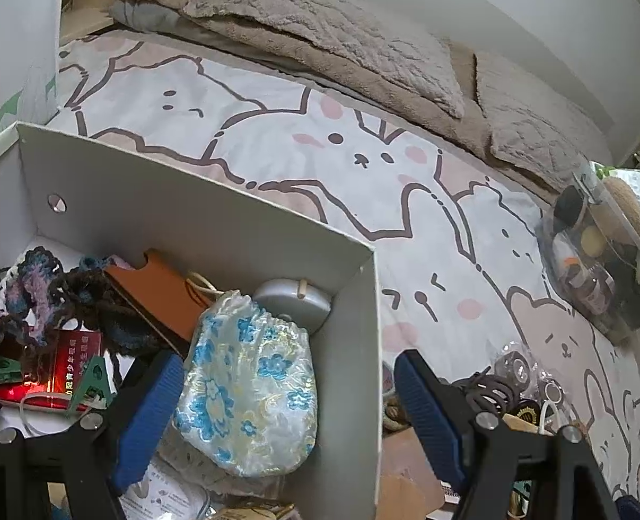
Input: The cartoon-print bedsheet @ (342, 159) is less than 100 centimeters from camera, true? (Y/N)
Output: Y
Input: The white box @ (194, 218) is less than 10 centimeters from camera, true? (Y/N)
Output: N
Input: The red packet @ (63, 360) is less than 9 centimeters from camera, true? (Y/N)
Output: N
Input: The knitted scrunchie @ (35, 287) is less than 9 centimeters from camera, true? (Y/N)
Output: N
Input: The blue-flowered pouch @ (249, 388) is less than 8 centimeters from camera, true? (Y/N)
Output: N
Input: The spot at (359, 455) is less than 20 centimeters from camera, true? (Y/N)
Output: Y
